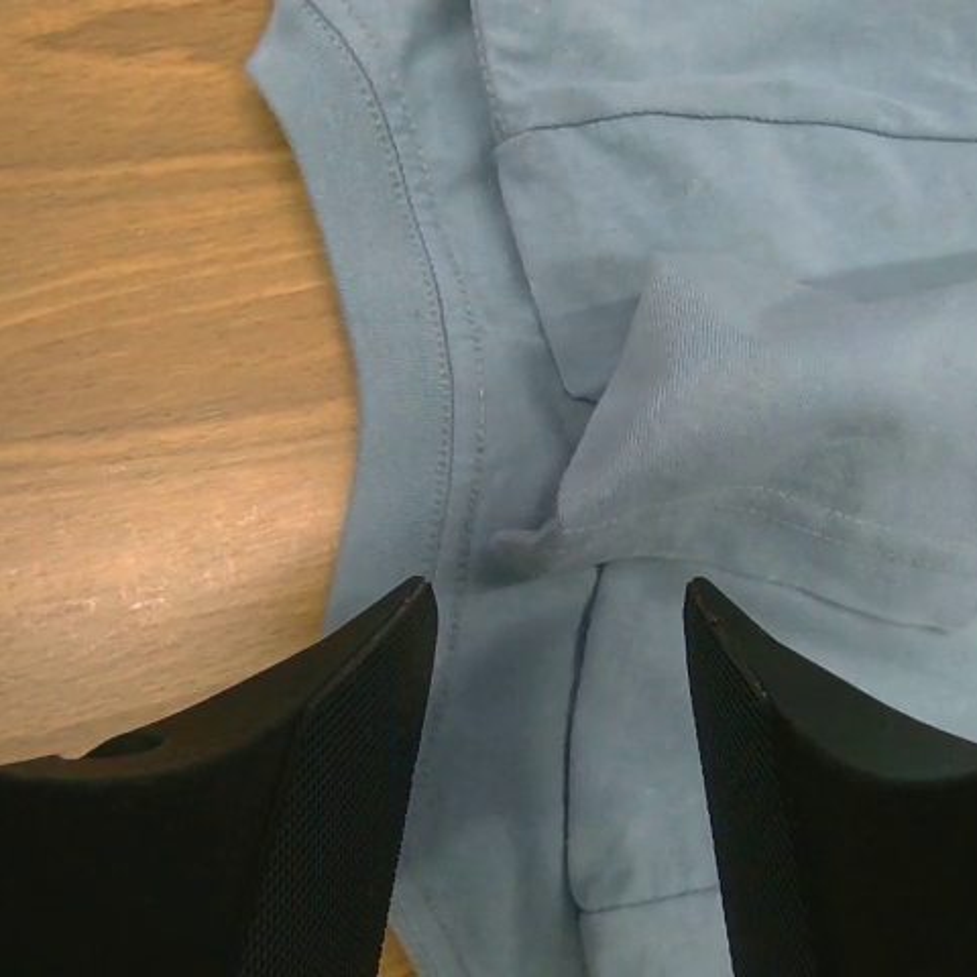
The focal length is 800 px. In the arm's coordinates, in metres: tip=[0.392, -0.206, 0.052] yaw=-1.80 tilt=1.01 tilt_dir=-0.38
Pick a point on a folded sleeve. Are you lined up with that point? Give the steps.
Folded sleeve: at (809, 450)
Spot straight below the gripper: (528, 597)
Gap right in the picture ≈ 0.050 m
Gap up in the picture ≈ 0.029 m
Picture right, in the arm's axes = (cos(yaw), sin(yaw)) = (cos(-1.80), sin(-1.80)) = (-0.227, -0.974)
Picture up, in the arm's axes = (-sin(yaw), cos(yaw)) = (0.974, -0.227)
Move = gap right * picture right + gap up * picture up = 0.050 * (-0.227, -0.974) + 0.029 * (0.974, -0.227) = (0.017, -0.055) m
Goal = tip + move = (0.392, -0.206) + (0.017, -0.055) = (0.409, -0.261) m
Distance to move = sqrt(0.017^2 + (-0.055)^2) = 0.058 m
Lined up (within 0.02 m)? 0.058 >= 0.02, so no
